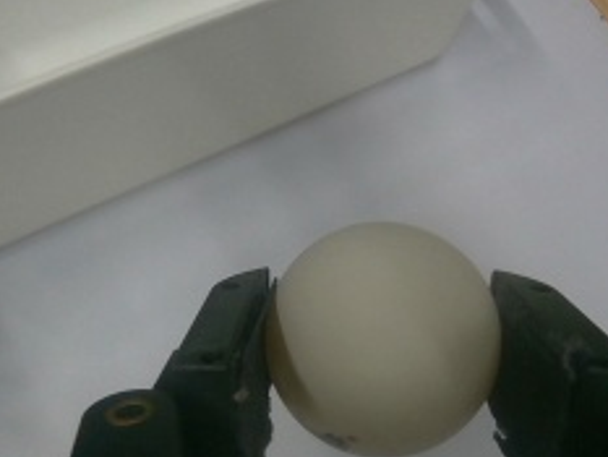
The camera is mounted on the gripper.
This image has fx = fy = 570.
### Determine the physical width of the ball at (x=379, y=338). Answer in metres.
0.035 m.

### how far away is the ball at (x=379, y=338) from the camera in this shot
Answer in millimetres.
86 mm.

